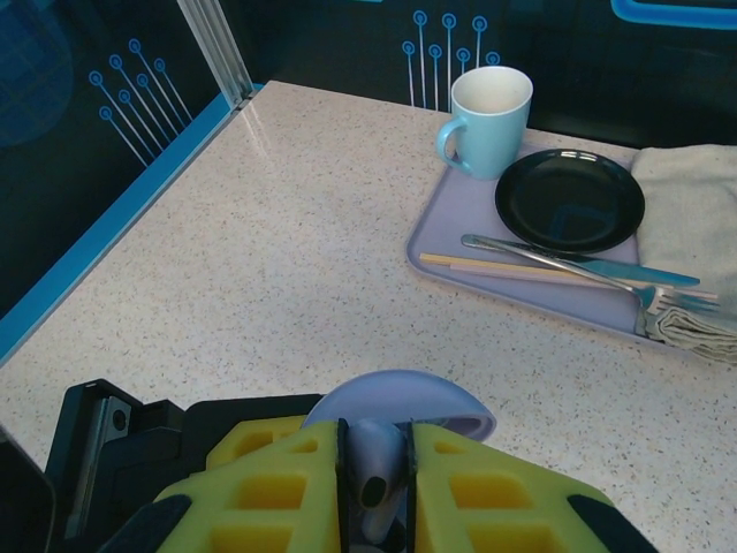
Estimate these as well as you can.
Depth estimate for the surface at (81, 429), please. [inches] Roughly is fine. 5 inches
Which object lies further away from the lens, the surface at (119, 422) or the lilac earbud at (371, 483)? The surface at (119, 422)
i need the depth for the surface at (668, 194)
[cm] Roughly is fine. 46 centimeters
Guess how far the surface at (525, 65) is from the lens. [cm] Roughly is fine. 52 centimeters
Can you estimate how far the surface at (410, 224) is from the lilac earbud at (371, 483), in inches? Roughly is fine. 18 inches
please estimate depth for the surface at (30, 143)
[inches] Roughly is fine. 21 inches
